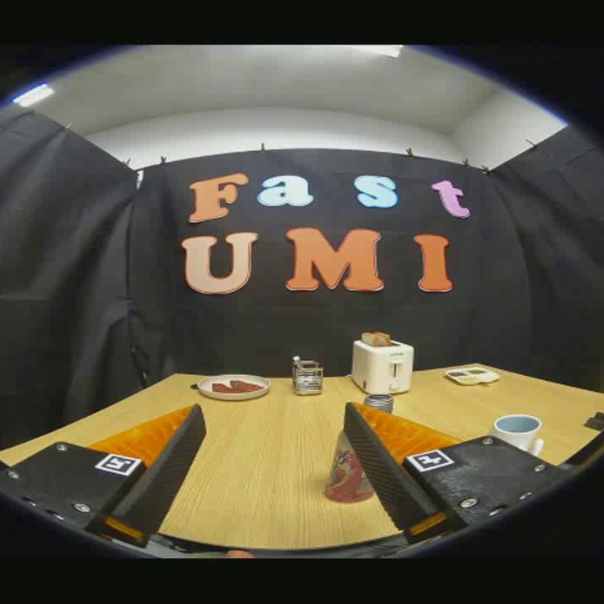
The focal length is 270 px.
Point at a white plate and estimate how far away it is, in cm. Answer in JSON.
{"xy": [226, 378], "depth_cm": 83.7}
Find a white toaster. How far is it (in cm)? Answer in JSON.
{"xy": [382, 363], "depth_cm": 63.3}
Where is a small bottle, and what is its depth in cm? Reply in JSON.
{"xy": [348, 489], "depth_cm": 22.8}
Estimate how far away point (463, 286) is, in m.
0.83
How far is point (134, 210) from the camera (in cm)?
98.6
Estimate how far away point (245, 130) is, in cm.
118.5
